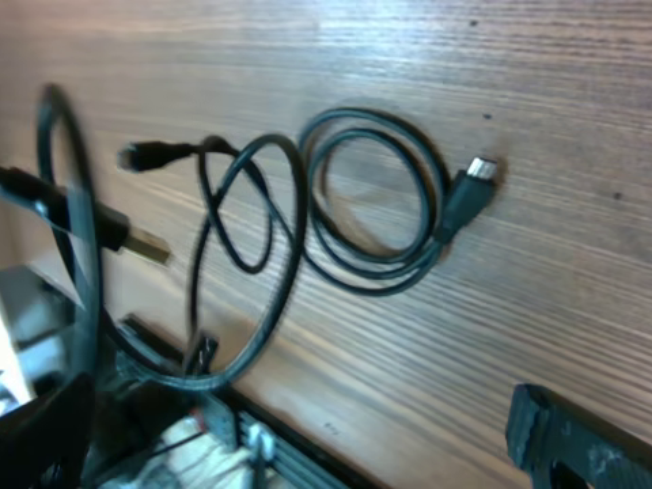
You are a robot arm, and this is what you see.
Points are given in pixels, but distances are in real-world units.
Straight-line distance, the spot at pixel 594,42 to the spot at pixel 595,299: 5 inches.
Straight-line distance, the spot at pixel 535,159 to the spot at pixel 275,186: 7 inches.
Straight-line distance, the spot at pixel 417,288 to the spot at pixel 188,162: 9 inches.
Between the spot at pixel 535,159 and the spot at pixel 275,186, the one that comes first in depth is the spot at pixel 535,159.
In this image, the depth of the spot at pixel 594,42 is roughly 7 inches.
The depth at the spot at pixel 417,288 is 11 inches.
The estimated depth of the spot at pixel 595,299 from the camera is 9 inches.
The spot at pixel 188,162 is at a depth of 16 inches.
